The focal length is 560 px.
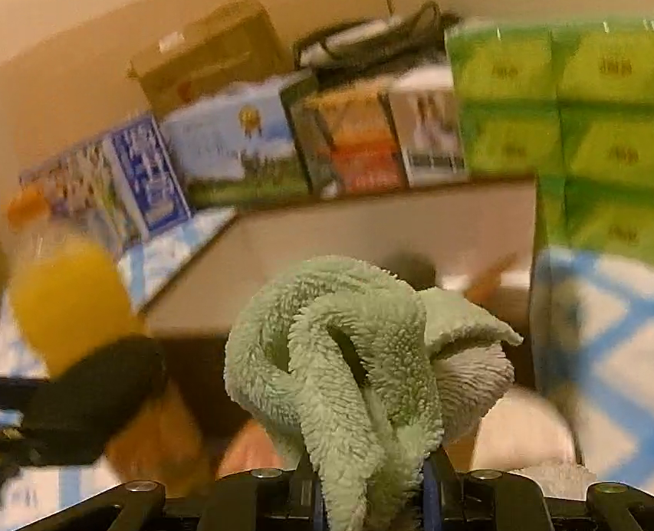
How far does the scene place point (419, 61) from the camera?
1.433m

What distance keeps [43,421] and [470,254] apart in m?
0.464

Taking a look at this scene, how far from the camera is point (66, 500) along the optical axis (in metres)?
0.473

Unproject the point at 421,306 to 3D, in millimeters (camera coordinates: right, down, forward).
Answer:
(22, 9, 132)

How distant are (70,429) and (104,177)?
0.871m

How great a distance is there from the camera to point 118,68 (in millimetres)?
1660

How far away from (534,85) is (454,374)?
1.650 feet

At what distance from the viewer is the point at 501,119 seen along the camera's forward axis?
598mm

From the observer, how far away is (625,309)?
0.475 m

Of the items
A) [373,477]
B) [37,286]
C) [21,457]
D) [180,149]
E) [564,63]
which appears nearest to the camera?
[373,477]

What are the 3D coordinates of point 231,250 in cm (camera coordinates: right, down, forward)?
(-10.9, -1.7, 64.6)

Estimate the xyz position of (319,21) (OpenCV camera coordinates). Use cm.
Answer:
(-3.7, -83.4, 183.3)

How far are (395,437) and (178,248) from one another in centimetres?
91.2

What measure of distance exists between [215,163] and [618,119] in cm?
73.9

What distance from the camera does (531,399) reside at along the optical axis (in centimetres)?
31.3

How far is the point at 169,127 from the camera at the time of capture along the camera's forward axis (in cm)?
105.6

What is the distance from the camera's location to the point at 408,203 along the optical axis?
58.6 centimetres

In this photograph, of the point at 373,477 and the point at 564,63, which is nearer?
the point at 373,477

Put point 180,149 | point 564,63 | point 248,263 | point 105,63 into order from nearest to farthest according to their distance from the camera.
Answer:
point 564,63 → point 248,263 → point 180,149 → point 105,63

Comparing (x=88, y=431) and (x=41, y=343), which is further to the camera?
(x=41, y=343)

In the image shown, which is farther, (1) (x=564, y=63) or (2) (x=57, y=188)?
(2) (x=57, y=188)

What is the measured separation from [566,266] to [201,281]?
0.385 m

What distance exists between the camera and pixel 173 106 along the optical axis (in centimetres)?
158.5
